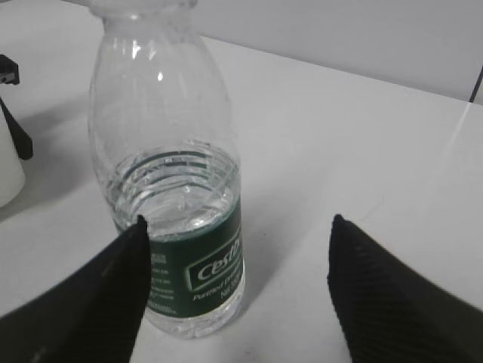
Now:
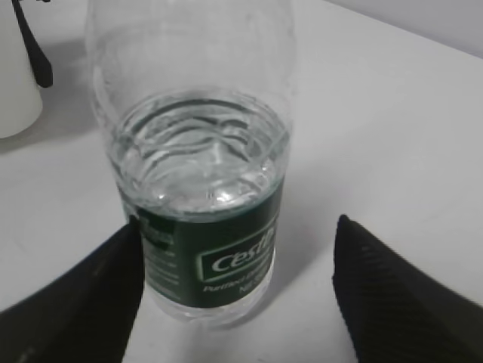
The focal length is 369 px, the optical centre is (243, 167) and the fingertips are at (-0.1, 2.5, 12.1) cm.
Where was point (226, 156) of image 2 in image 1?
[194, 190]
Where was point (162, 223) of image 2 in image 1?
[155, 246]
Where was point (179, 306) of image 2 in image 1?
[175, 320]
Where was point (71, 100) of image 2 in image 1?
[51, 167]
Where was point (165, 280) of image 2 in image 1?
[162, 297]
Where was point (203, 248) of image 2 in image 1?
[189, 261]
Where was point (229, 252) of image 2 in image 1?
[208, 261]
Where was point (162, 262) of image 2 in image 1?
[159, 281]
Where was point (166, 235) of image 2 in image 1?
[160, 256]
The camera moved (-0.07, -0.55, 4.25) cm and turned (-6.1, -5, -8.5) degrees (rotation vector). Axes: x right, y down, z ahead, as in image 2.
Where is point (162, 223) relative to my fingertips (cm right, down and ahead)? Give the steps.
In image 1: (155, 246)
Lens distortion: small
Corrected for the turn = (155, 246) rotated by (6.1, 5, 8.5) degrees = (182, 194)
Shift in y = 194 - 223 = -29 px
Pixels from centre = 194 - 167 = 27 px
Depth = (focal length · move down - pixels from centre · move ahead) / shift = (369 · (-0.55) - 27 · 4.25) / (-29) = (-202.95 - 114.75) / (-29) = -317.7 / (-29) = 11.0 cm
Right of the camera = (x - centre x) · depth / focal length = (162 - 243) · 11.0 / 369 = -2.4 cm
Down from the camera = (y - centre y) · depth / focal length = (223 - 167) · 11.0 / 369 = 1.7 cm
Offset = (right, down, depth) - fingertips = (-2.4, 1.7, 11.0) - (-0.1, 2.5, 12.1) = (-2.3, -0.8, -1.1) cm
Would the fingertips close on that exact spot? maybe
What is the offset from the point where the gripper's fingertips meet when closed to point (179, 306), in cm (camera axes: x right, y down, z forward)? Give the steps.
In image 1: (175, 320)
Lens distortion: small
Corrected for the turn = (175, 320) rotated by (6.1, 5, 8.5) degrees = (192, 265)
Shift in y = 265 - 306 = -41 px
Pixels from centre = 265 - 167 = 98 px
Depth = (focal length · move down - pixels from centre · move ahead) / shift = (369 · (-0.55) - 98 · 4.25) / (-41) = (-202.95 - 416.5) / (-41) = -619.45 / (-41) = 15.1 cm
Right of the camera = (x - centre x) · depth / focal length = (179 - 243) · 15.1 / 369 = -2.6 cm
Down from the camera = (y - centre y) · depth / focal length = (306 - 167) · 15.1 / 369 = 5.7 cm
Offset = (right, down, depth) - fingertips = (-2.6, 5.7, 15.1) - (-0.1, 2.5, 12.1) = (-2.5, 3.2, 3.0) cm
Would the fingertips close on that exact spot? no
